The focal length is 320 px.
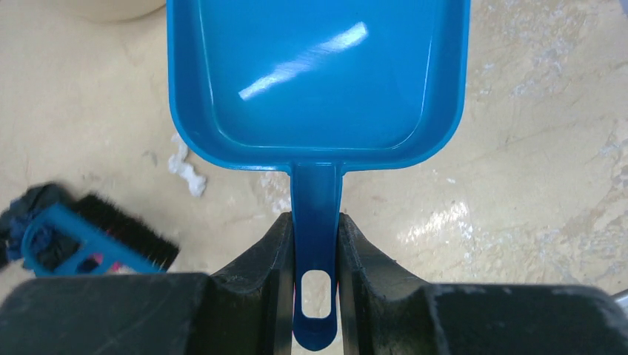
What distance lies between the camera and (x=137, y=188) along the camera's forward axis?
343 millimetres

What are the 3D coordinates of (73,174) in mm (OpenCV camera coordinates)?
(-269, -8, 347)

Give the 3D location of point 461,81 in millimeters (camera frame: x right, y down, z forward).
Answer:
(54, -38, 122)

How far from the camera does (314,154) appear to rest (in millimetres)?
136

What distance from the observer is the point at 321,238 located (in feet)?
0.42

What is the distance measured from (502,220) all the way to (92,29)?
46.7cm

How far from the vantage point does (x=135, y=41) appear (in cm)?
33.3

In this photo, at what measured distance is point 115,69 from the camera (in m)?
0.34

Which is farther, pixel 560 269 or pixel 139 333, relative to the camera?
pixel 560 269

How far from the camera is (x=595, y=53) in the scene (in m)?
0.30

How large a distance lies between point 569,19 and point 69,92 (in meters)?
0.51

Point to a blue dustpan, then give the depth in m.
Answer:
(318,74), 0.136 m

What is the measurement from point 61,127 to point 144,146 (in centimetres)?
9.7

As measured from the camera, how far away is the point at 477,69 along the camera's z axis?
0.31 meters

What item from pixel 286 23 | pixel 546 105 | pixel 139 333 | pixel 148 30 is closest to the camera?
pixel 139 333

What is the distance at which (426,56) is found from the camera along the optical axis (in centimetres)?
13.4

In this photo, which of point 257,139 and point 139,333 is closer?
point 139,333

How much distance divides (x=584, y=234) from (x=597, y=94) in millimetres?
137
